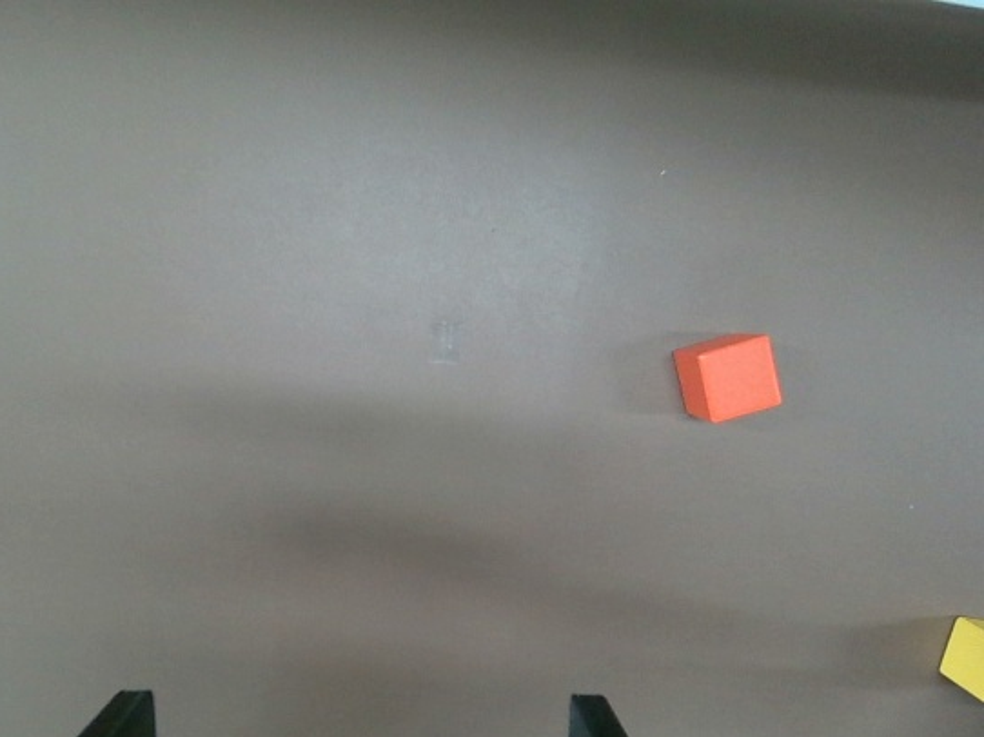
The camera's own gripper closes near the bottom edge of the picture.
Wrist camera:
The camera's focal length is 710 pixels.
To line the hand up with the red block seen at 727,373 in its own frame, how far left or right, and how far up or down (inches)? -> 8.8 in right; 3.2 in up
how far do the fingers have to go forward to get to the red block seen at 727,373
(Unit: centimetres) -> 31.8 cm
